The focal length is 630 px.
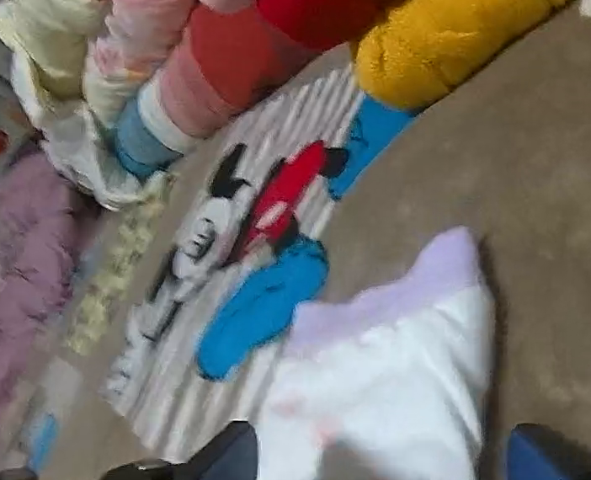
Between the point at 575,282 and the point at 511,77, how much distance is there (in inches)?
4.44

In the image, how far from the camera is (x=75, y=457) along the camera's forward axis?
498mm

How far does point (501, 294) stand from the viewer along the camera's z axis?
168 millimetres

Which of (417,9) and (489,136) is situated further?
(417,9)

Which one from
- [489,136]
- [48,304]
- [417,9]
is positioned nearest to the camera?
[489,136]

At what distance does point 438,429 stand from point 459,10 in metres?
0.17

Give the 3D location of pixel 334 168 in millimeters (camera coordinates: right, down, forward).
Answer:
(21, -38, 337)

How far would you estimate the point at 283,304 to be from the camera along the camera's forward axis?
28.2 centimetres

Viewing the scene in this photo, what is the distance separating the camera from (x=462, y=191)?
213 millimetres

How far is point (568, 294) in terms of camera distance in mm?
146

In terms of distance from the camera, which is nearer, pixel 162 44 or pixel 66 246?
pixel 162 44

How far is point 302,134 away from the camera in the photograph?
42.8cm

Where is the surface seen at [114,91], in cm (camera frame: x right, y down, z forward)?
(-24.6, -20.1, 80.8)

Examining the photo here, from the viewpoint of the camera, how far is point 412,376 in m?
0.16

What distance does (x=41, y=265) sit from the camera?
1324 mm

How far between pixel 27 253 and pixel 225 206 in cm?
104.6

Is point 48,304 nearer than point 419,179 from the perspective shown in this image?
No

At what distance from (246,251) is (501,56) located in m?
0.20

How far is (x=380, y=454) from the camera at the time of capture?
153 mm

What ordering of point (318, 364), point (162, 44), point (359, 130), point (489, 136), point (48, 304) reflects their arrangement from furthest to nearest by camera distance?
point (48, 304)
point (162, 44)
point (359, 130)
point (489, 136)
point (318, 364)

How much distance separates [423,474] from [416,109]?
18.4 cm

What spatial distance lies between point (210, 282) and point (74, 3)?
0.39 metres

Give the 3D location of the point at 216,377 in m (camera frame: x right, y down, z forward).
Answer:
(-0.040, 0.067, 0.306)
